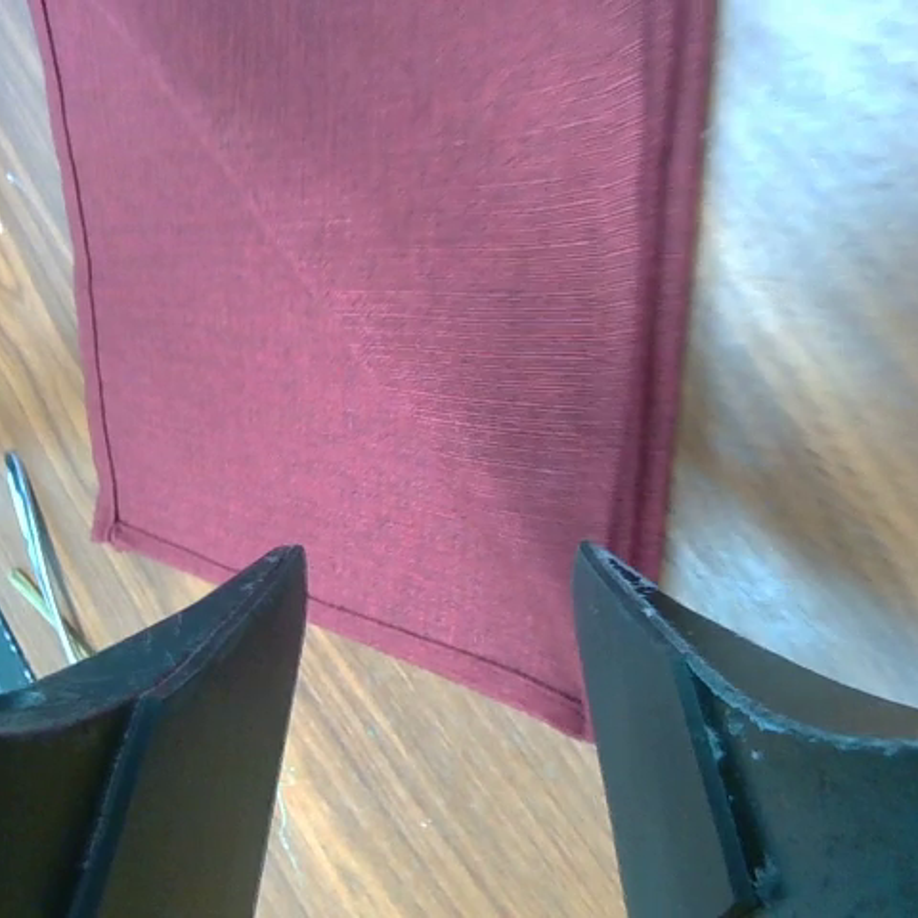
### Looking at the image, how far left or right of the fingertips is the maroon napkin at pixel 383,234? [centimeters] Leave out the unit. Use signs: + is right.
-1.6

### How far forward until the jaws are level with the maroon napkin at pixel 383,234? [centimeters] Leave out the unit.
10.8

